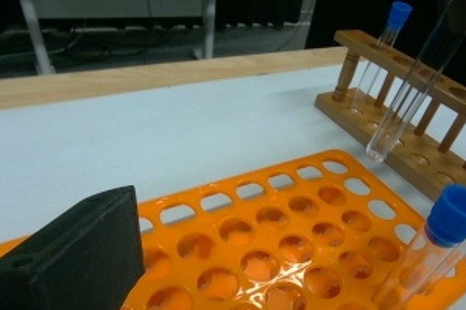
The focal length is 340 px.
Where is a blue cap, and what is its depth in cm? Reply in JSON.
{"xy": [452, 215], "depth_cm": 10.6}
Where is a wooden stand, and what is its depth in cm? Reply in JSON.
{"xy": [423, 159], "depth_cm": 32.3}
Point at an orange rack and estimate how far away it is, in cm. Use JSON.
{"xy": [273, 245], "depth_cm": 17.2}
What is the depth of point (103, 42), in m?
1.785
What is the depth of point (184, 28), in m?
2.077
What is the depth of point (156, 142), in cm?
29.5
